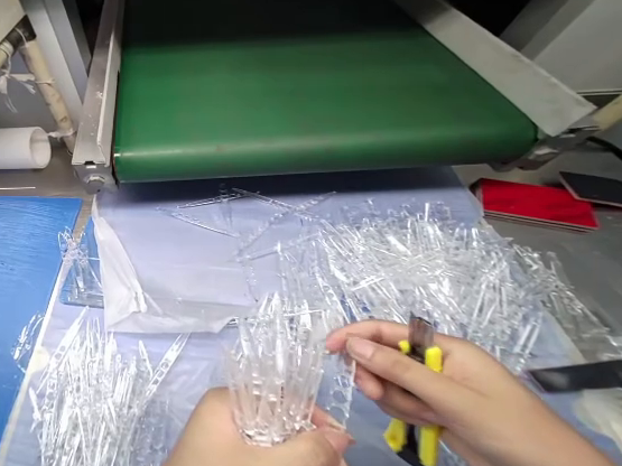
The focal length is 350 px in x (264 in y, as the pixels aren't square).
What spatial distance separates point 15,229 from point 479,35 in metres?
0.655

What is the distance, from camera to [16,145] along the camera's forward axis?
0.395 m

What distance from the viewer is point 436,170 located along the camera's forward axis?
0.625 meters

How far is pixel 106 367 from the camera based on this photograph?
0.330 m

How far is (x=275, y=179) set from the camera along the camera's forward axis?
54.2 centimetres

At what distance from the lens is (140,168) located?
0.354m

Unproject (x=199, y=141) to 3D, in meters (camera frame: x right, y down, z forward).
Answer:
(-0.107, -0.131, 0.372)

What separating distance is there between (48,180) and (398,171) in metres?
0.520

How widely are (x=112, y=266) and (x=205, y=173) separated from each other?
187 millimetres

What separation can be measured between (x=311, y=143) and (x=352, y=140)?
4.3 centimetres

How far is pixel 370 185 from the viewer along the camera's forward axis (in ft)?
1.910

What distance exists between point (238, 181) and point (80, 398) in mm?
395

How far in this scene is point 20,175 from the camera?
1.434 ft

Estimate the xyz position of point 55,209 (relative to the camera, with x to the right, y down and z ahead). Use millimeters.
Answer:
(-343, -36, 423)

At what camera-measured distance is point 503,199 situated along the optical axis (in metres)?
0.612

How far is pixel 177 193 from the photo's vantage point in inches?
18.96

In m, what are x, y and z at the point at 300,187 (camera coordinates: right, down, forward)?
(-0.011, -0.084, 0.544)
